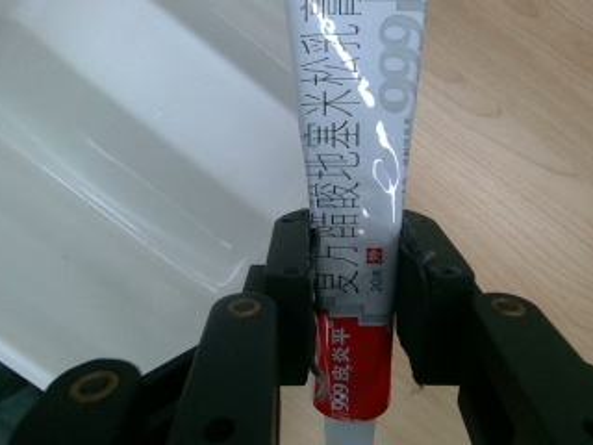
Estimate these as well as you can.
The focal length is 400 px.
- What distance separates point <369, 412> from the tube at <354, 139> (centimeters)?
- 7.0 cm
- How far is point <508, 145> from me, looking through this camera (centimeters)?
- 24.8 cm
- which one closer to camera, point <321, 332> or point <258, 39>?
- Point <321, 332>
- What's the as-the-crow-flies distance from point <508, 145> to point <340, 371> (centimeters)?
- 21.1 cm
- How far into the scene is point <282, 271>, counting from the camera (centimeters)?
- 7.7 cm
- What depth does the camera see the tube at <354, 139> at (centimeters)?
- 8.4 cm
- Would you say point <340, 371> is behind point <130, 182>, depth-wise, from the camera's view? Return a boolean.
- False
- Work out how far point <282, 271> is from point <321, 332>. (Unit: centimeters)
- 2.7 cm
